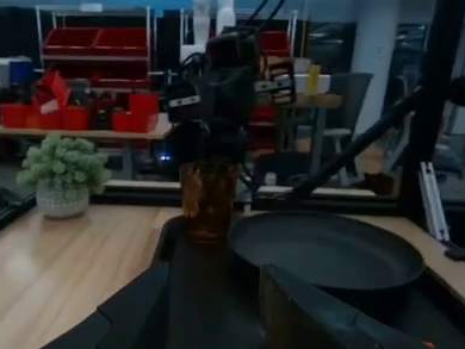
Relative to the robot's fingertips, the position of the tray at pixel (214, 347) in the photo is lower.
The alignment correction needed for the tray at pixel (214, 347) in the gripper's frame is 0.016 m right and 0.192 m down.
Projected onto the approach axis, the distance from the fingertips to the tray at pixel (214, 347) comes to 0.215 m.
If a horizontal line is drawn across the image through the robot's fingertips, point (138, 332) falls below it.
